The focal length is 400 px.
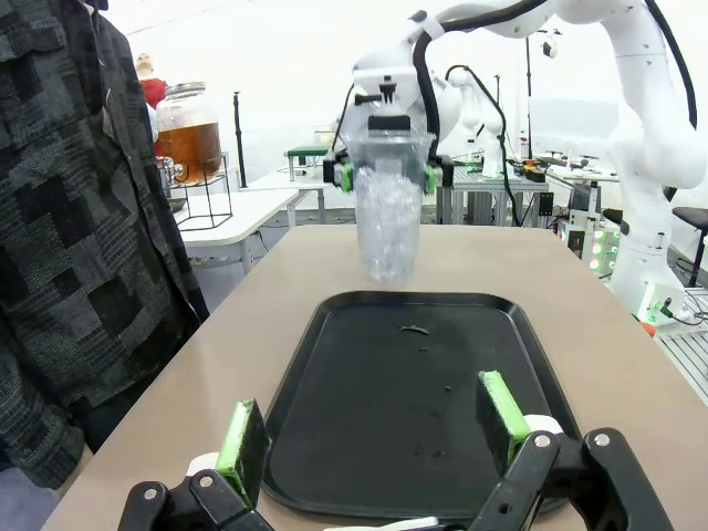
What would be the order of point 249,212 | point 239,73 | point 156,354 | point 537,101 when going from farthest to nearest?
point 239,73
point 537,101
point 249,212
point 156,354

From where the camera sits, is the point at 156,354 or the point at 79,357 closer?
the point at 79,357

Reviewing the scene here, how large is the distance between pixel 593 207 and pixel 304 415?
2.577 m

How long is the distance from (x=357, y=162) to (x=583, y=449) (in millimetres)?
347

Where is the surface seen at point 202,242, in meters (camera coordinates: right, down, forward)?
(-0.362, -0.098, 0.857)

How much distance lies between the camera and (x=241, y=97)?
11.713ft

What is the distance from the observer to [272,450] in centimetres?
30.4

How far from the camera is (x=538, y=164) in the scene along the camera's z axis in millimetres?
2475

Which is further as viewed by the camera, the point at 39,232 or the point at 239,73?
the point at 239,73

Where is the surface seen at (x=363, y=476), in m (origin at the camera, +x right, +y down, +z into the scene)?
(0.001, 0.145, 0.281)

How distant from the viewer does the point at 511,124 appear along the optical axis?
3.299 metres

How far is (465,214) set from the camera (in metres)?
2.783

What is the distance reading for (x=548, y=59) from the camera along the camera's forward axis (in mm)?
2952

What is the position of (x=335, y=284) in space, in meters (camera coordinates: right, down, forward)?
(-0.039, -0.002, 0.598)

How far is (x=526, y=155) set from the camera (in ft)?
9.163

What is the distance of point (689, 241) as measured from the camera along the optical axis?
2240 millimetres

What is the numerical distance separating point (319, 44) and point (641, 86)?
3490mm

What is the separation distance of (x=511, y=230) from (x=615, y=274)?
0.831 feet

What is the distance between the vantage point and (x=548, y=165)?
8.100 feet

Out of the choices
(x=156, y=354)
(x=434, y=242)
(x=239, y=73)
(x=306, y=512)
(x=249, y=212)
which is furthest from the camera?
(x=239, y=73)

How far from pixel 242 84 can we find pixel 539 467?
418.1cm

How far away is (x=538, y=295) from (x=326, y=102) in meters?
3.493

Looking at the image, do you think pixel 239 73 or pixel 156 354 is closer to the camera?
pixel 156 354
